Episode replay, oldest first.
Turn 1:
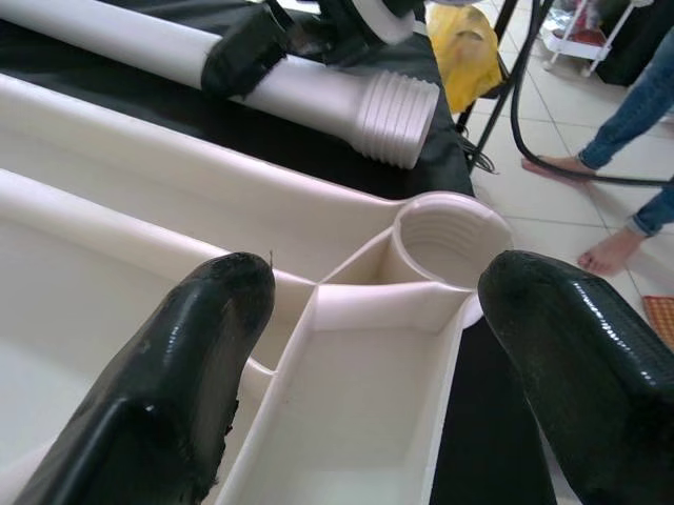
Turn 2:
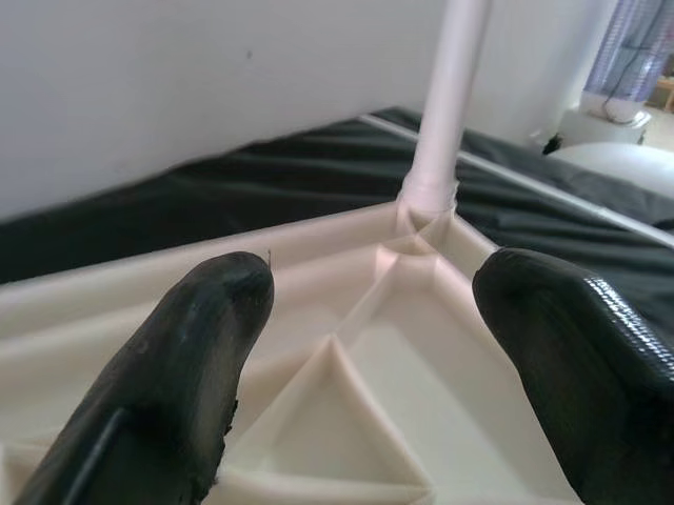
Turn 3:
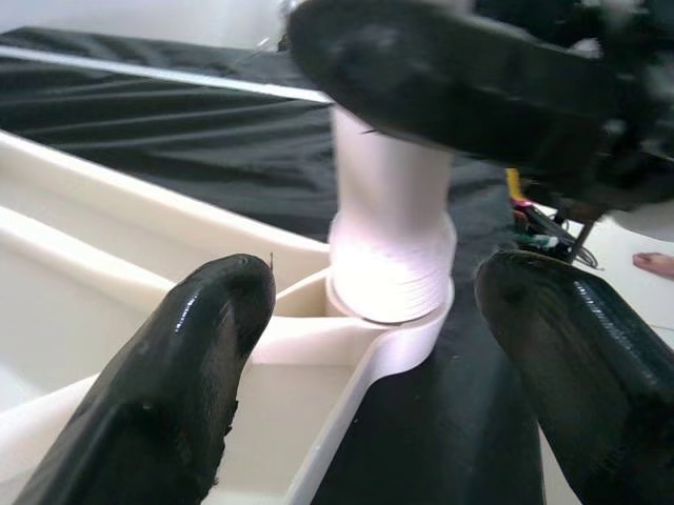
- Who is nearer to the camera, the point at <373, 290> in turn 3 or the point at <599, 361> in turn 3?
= point at <599, 361> in turn 3
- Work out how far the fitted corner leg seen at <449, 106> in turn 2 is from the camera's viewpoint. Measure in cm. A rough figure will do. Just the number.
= 32
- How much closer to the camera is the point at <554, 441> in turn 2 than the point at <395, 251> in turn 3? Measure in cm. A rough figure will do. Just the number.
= 9
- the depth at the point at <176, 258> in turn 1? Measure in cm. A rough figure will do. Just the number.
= 16
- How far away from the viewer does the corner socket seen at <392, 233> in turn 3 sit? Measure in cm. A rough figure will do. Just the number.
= 16
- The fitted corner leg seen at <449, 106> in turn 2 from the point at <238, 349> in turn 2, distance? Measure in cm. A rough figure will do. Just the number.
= 29
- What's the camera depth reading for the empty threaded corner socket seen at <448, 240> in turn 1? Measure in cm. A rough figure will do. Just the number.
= 18
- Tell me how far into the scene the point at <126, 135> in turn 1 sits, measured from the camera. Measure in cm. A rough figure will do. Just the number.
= 19
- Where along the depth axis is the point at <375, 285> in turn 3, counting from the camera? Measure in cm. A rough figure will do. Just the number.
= 17
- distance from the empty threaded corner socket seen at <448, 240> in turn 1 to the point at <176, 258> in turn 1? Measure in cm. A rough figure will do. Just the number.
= 11
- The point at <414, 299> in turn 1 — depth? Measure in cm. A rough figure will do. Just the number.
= 15
